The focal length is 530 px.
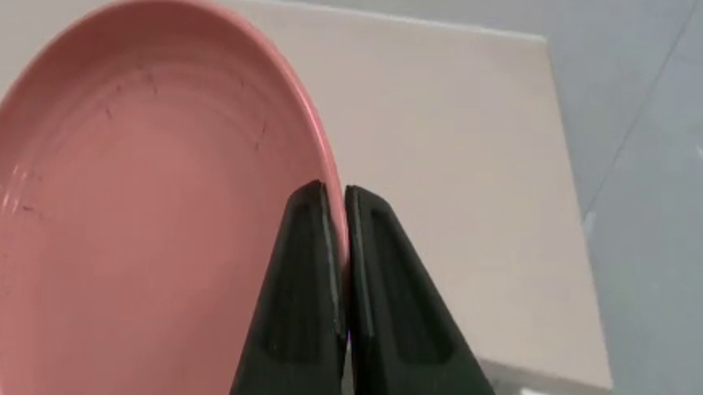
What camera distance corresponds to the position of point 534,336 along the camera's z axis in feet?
1.36

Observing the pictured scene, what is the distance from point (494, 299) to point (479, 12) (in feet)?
1.68

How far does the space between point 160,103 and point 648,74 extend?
2.721 feet

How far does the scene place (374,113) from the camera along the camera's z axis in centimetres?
64.7

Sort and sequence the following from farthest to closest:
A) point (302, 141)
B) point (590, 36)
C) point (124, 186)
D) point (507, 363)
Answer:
1. point (590, 36)
2. point (507, 363)
3. point (124, 186)
4. point (302, 141)

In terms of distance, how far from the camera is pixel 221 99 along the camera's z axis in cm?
15.2

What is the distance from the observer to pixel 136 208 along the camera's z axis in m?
0.17

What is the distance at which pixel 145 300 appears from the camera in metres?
0.16

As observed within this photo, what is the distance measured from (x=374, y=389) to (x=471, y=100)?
0.65m

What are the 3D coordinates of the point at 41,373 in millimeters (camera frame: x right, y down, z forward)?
(-108, 61, 170)

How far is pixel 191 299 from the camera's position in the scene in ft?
0.49

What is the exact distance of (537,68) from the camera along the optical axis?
0.76 m

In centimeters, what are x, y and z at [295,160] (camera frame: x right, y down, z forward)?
(-1.4, -0.9, 13.3)

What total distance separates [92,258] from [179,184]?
44 millimetres

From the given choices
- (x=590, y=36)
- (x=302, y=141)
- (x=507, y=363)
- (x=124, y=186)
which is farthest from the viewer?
(x=590, y=36)

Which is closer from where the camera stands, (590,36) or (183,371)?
(183,371)

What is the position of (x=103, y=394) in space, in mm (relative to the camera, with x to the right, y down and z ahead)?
(-79, 63, 158)

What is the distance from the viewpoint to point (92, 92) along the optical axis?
171 millimetres

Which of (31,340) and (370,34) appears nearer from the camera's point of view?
(31,340)

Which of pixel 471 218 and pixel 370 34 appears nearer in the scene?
pixel 471 218

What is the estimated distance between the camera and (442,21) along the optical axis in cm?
82.1

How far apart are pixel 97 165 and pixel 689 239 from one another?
41.06 inches
